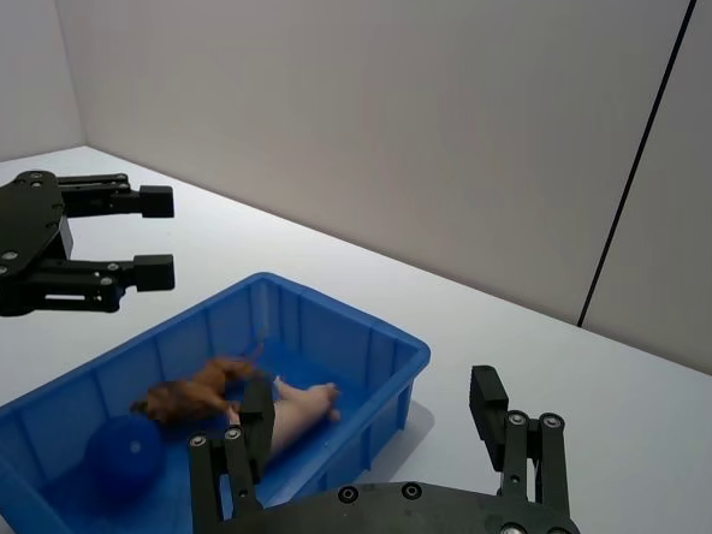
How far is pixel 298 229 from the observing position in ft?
2.19

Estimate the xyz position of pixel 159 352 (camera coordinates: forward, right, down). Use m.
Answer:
(0.356, -0.148, 0.065)

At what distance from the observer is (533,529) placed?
0.325 feet

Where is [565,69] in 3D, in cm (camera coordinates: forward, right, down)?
(42.8, 19.1, -18.0)

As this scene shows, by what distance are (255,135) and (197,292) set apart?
264 millimetres

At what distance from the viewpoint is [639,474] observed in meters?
0.35

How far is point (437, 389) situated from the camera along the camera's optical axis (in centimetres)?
41.5

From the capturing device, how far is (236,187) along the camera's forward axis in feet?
2.42

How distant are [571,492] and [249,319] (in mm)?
290

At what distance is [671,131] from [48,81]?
0.97 metres

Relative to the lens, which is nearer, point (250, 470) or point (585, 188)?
point (250, 470)

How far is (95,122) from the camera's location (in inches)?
35.53

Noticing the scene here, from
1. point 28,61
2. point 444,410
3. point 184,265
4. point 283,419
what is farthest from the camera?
point 28,61

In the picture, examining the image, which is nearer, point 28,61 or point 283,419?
point 283,419

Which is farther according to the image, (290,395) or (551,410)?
(551,410)

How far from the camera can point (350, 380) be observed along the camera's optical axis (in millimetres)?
408

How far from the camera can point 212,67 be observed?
0.67 meters

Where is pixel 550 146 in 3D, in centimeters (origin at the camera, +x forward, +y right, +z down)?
(46.1, 19.0, -11.8)

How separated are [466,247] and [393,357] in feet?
0.77

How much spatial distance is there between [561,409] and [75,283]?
1.222 ft

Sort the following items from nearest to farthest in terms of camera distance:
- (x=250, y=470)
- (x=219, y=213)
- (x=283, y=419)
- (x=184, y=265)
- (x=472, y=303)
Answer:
(x=250, y=470) < (x=283, y=419) < (x=472, y=303) < (x=184, y=265) < (x=219, y=213)

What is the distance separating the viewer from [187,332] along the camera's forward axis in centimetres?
37.2

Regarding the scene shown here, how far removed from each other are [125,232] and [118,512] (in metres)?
0.43
